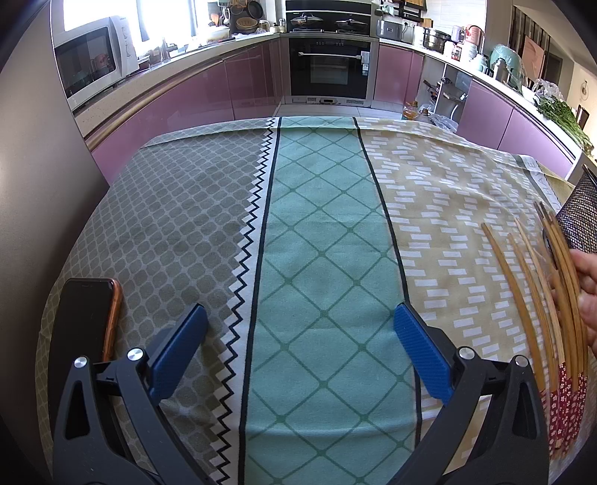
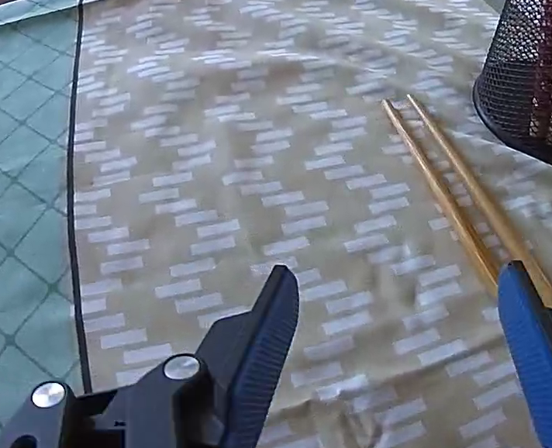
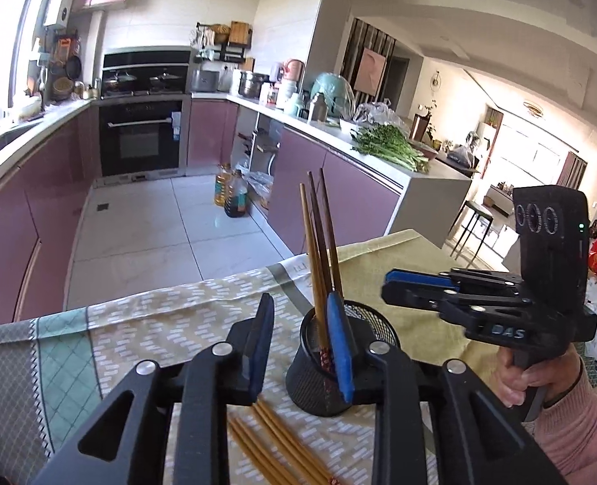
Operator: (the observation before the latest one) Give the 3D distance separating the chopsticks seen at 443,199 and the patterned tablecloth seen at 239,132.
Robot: I get 3.5 inches.
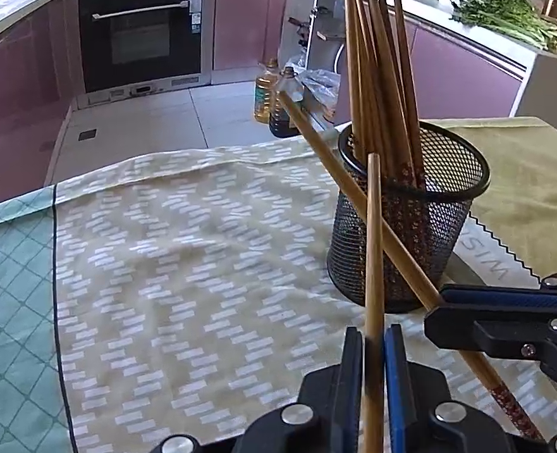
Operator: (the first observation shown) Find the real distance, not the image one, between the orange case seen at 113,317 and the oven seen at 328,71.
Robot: Straight line: 92.7 inches.
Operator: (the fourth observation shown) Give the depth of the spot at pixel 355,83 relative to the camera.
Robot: Its depth is about 8.5 inches.
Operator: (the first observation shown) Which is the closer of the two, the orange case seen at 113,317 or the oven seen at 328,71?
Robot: Should be the orange case.
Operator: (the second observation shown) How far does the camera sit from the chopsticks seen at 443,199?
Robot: About 7.0 inches.
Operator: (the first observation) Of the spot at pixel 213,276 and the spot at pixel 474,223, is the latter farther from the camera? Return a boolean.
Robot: true
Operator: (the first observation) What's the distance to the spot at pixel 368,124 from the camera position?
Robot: I'd say 8.8 inches.
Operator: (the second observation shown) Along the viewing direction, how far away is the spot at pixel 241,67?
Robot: Estimated at 8.9 inches.
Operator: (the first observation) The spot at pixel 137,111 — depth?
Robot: About 13.0 inches.
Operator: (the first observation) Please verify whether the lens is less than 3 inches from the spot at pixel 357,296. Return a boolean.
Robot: false
